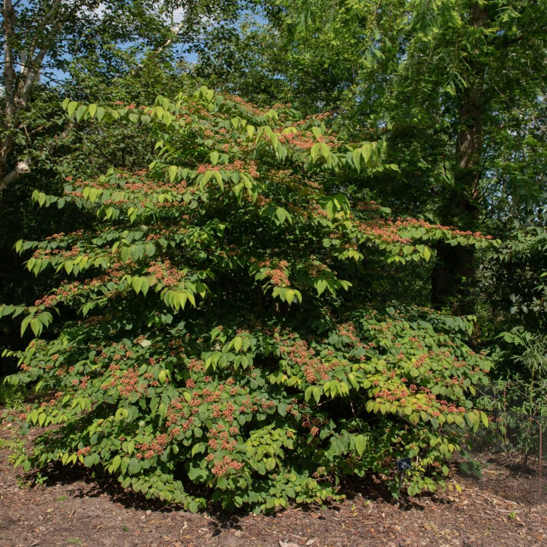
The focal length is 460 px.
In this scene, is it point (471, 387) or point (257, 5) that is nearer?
point (471, 387)

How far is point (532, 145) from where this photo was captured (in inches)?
175

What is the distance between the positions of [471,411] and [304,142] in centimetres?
189

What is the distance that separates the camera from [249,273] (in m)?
2.92

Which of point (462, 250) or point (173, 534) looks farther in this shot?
point (462, 250)

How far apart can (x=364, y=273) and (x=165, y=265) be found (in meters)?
1.75

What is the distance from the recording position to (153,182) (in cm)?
333

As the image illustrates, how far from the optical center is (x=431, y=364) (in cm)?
297

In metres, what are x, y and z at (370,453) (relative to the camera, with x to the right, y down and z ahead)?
(0.65, 1.22, 3.11)

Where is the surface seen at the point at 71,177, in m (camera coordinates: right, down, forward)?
(-1.36, -0.64, 3.10)

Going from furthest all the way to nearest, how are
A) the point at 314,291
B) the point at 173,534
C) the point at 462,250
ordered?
1. the point at 462,250
2. the point at 314,291
3. the point at 173,534

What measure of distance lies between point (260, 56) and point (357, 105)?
3.99m

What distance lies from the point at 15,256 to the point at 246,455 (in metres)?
5.82

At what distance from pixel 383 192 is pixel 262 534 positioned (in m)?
3.07

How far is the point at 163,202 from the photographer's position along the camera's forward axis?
9.46ft

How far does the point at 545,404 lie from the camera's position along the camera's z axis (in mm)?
3529

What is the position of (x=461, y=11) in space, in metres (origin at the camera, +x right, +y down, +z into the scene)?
(1.74, -2.43, 4.29)

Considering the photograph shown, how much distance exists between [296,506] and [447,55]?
4167 millimetres

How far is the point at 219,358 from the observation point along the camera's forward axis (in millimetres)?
2791

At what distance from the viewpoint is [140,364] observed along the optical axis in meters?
2.91

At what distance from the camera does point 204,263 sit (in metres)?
3.14

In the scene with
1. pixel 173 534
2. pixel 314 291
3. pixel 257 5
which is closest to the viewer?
pixel 173 534
